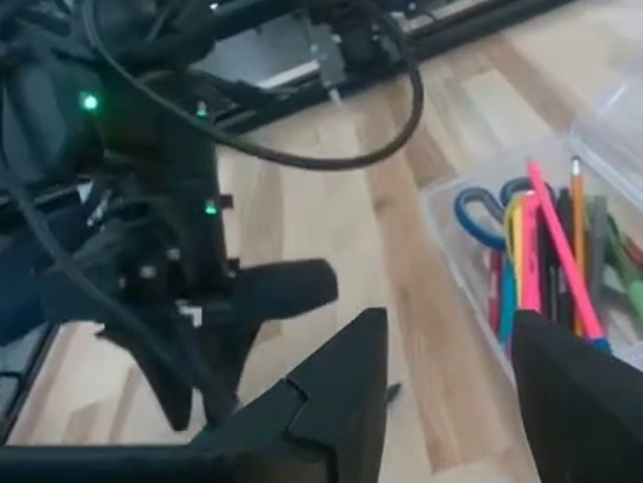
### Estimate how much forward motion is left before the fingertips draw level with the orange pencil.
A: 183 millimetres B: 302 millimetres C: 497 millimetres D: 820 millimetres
B

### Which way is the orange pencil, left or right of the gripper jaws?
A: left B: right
B

